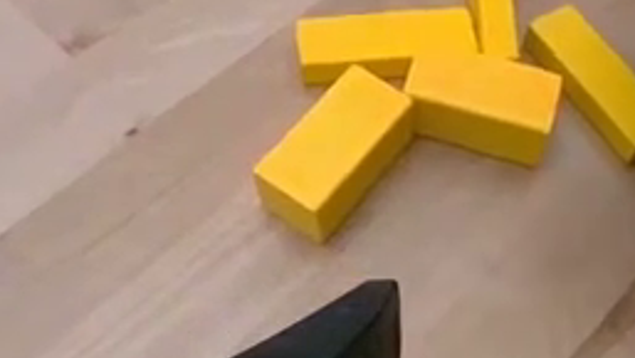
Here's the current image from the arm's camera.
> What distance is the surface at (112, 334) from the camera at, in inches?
The z-distance from the camera to the surface at (112, 334) is 12.1 inches.
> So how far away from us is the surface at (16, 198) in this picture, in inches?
In this image, the depth of the surface at (16, 198) is roughly 13.2 inches.
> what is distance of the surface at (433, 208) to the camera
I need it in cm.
The distance between the lens and the surface at (433, 208) is 32.1 centimeters.
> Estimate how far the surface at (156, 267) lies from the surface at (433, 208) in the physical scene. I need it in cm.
A straight line from the surface at (433, 208) to the surface at (156, 267) would be 10.6 centimeters long.
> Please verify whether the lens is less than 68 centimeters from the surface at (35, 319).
yes
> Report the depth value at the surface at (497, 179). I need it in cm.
Relative to the camera, the surface at (497, 179) sits at a depth of 32.6 centimeters.
